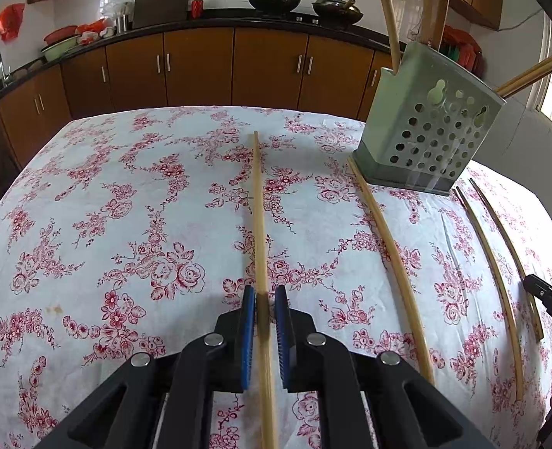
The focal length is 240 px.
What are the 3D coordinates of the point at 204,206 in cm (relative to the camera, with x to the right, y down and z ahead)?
(-5.1, -1.3, 16.5)

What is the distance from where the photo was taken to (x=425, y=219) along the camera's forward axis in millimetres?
191

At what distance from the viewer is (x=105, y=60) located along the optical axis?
0.84 meters

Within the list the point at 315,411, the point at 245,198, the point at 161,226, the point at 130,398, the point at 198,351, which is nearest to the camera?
the point at 130,398

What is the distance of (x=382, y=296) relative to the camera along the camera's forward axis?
0.14 metres

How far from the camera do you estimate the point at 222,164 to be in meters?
0.20

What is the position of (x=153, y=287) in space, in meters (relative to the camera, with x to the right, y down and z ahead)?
(-0.069, 0.035, 0.119)

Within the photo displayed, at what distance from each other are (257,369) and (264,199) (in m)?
0.12

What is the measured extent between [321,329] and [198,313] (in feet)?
0.21

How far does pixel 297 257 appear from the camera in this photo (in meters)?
0.15

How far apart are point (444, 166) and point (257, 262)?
0.699 ft

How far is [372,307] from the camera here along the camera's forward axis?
0.424 ft

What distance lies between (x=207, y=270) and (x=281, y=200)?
0.08m

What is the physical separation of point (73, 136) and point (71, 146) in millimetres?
35

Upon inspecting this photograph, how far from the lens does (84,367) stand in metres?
0.08

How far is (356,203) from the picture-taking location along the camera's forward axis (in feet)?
0.62

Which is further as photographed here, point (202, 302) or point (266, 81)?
point (266, 81)

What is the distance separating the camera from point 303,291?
0.13m

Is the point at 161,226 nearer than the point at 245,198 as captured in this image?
Yes

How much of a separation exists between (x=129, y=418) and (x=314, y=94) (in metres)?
1.40

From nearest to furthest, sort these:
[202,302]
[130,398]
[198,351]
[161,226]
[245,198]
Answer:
1. [130,398]
2. [198,351]
3. [202,302]
4. [161,226]
5. [245,198]

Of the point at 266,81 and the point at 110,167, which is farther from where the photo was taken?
the point at 266,81

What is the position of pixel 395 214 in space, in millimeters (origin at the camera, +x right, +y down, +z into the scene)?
(103, -10, 188)
